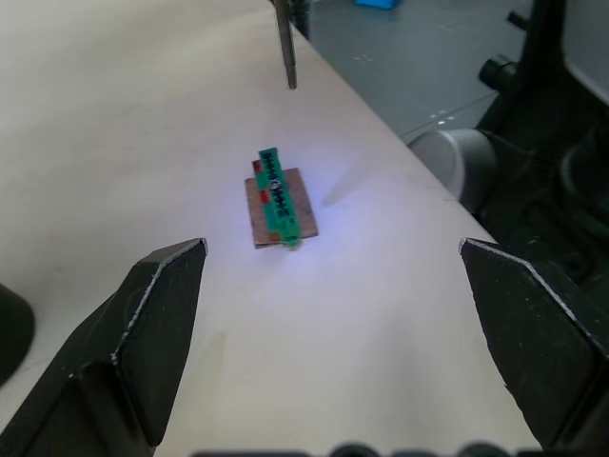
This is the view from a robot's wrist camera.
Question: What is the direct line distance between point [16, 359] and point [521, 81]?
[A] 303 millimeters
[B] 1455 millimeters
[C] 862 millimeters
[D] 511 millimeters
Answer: [D]

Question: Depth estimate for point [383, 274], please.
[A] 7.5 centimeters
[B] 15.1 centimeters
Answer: [B]

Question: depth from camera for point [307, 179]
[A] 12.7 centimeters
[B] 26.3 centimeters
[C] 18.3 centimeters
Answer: [C]

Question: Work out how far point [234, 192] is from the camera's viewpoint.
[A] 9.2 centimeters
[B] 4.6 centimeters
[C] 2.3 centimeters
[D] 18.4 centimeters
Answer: [D]

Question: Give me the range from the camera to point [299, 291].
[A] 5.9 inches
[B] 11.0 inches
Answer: [A]

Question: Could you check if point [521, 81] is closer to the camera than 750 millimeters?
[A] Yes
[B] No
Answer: [A]

